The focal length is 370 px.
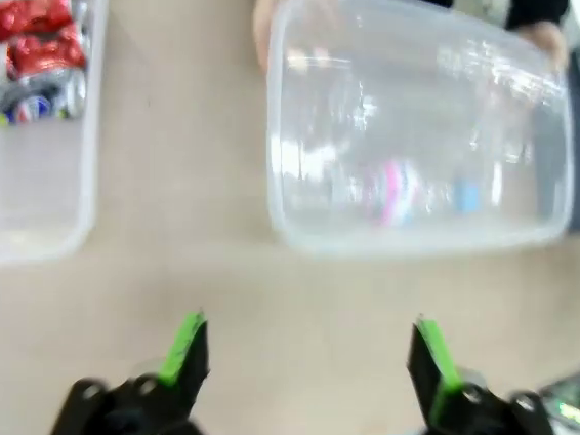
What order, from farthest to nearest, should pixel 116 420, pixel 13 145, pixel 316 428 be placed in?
1. pixel 316 428
2. pixel 13 145
3. pixel 116 420

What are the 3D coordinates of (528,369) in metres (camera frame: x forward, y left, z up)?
(0.514, -0.416, -0.260)

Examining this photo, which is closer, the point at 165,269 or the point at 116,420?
the point at 116,420

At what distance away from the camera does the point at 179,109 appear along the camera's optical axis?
0.388 meters

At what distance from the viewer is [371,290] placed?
43.9 cm

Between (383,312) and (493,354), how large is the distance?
0.740 ft

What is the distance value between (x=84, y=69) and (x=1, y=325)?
1.022 feet

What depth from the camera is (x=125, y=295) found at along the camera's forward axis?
1.218ft

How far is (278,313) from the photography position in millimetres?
411

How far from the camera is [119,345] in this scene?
0.368 metres

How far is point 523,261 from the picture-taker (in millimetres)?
506

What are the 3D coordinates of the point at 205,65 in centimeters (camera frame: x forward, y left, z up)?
(39.5, 9.6, 17.5)

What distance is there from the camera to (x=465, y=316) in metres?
0.476

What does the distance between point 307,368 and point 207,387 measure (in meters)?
0.121

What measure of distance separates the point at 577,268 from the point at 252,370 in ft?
2.006

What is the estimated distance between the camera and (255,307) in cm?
40.5

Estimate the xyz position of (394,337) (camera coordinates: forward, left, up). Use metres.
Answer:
(0.447, -0.134, -0.152)

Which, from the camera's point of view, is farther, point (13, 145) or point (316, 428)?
point (316, 428)

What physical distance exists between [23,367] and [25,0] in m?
0.436

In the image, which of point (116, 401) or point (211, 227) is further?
point (211, 227)

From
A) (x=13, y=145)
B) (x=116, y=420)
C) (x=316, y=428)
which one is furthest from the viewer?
(x=316, y=428)

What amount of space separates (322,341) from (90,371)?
0.910 feet

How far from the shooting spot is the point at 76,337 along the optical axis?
1.168ft
